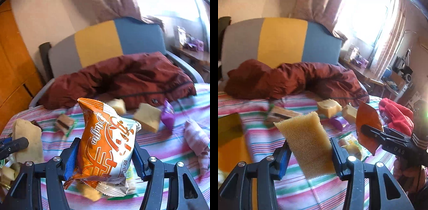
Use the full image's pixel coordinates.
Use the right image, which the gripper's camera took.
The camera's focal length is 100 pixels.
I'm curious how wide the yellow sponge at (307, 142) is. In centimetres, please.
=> Approx. 4.1 cm.
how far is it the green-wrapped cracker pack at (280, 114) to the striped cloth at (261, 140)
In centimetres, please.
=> Approx. 8.9 cm.
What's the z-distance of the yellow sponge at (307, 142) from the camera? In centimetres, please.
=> Approx. 10.0 cm.
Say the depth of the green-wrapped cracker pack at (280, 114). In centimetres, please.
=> Approx. 26.8 cm.
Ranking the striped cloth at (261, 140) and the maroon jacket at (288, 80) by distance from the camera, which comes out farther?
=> The maroon jacket.
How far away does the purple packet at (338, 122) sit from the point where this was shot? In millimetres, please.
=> Approx. 308 mm.
